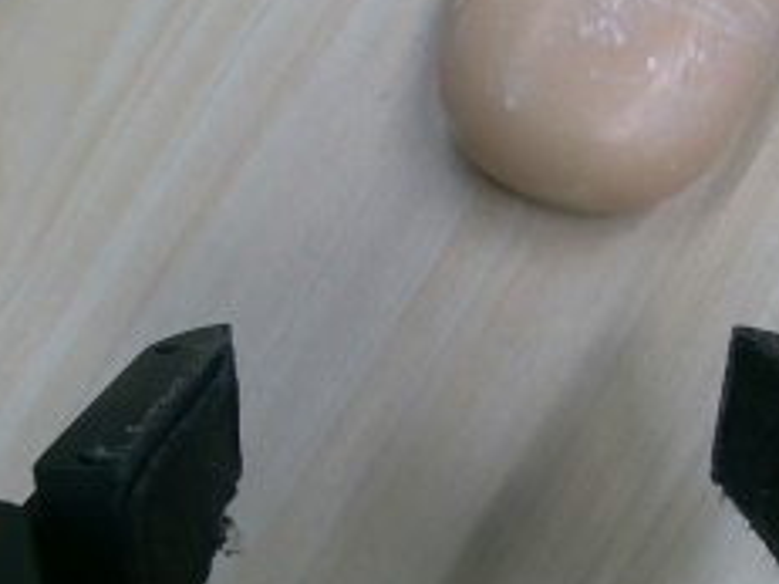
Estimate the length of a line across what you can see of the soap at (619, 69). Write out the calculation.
Actual span ≈ 5.7 cm
Opposite edges: (440, 69), (770, 69)
Apparent span = 770 − 440 = 330 px
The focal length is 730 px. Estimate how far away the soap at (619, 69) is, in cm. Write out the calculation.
Distance from the camera = focal length × actual span ÷ apparent span = 730 × 5.7 ÷ 330 = 12.6 cm
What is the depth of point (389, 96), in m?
0.150
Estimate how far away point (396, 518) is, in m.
0.135
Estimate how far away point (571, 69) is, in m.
0.120
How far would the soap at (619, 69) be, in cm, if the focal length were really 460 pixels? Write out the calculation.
Distance from the camera = focal length × actual span ÷ apparent span = 460 × 5.7 ÷ 330 = 7.9 cm
